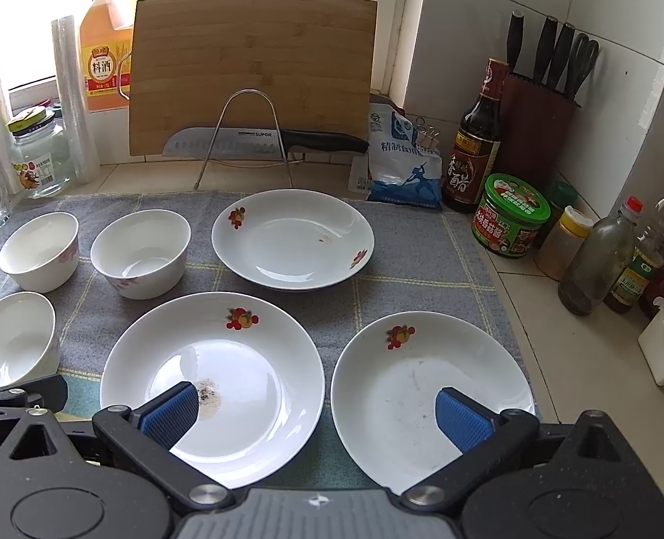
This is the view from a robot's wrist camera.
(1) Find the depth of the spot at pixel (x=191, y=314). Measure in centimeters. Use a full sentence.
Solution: Seen from the camera, the spot at pixel (x=191, y=314) lies at a depth of 31.4 cm.
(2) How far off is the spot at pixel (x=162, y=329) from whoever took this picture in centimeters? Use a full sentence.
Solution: The distance between the lens and the spot at pixel (x=162, y=329) is 29.8 cm.
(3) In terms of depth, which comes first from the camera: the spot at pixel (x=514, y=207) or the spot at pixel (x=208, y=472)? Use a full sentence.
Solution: The nearer to the camera, of the spot at pixel (x=514, y=207) and the spot at pixel (x=208, y=472), is the spot at pixel (x=208, y=472).
